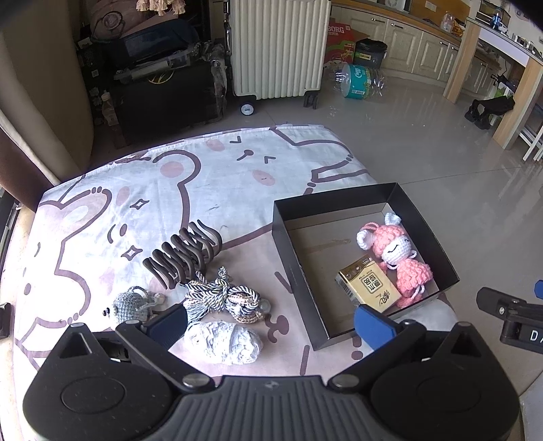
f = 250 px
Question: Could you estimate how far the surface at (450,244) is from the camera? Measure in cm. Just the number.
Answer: 58.9

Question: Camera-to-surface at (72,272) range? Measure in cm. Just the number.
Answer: 31.8

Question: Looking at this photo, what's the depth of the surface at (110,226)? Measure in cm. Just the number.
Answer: 36.7

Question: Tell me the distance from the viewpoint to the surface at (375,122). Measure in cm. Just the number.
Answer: 89.5

